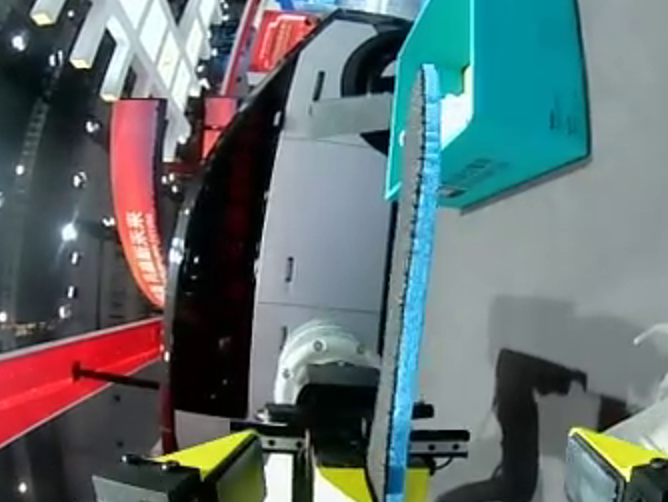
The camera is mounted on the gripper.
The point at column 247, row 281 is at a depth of 2607 millimeters.
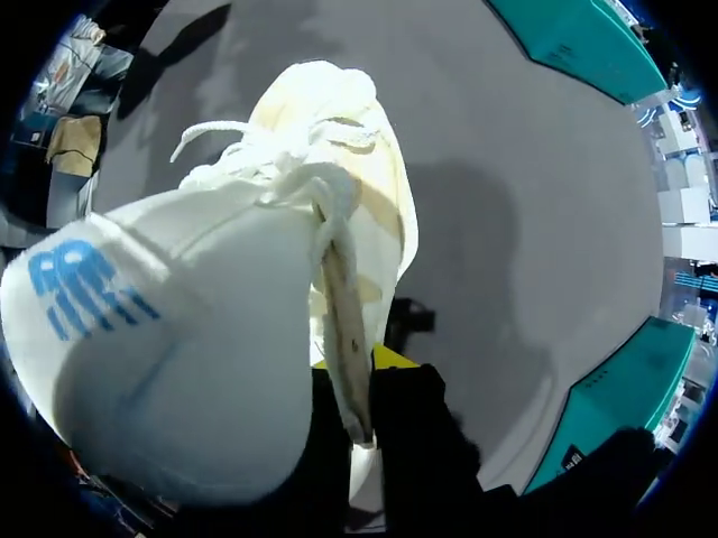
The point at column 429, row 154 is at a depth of 165 millimeters.
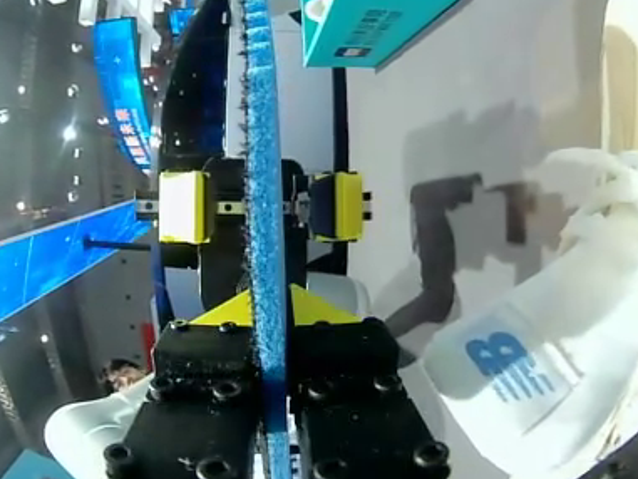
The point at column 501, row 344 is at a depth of 85 millimeters.
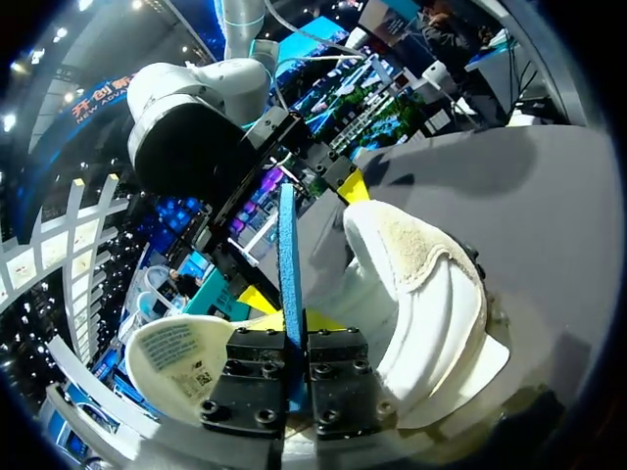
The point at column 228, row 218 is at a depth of 166 millimeters.
